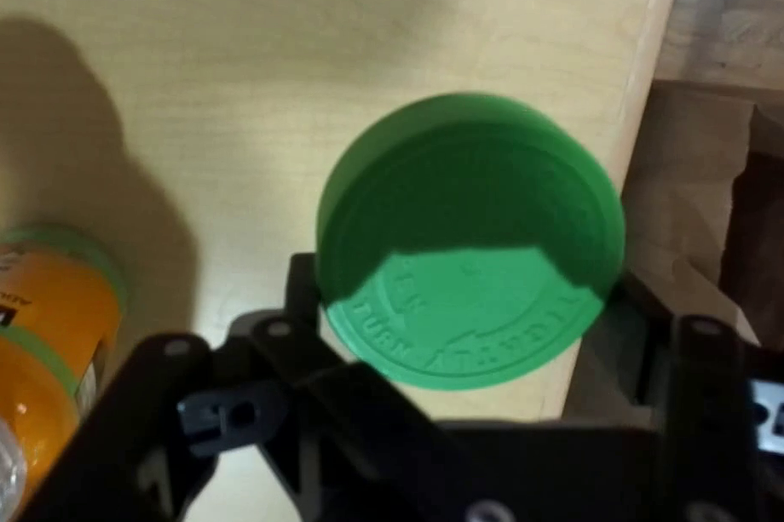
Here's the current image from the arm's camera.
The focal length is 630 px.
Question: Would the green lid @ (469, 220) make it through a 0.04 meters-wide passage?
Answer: No.

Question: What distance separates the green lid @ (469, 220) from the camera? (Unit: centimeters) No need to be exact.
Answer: 14 centimeters.

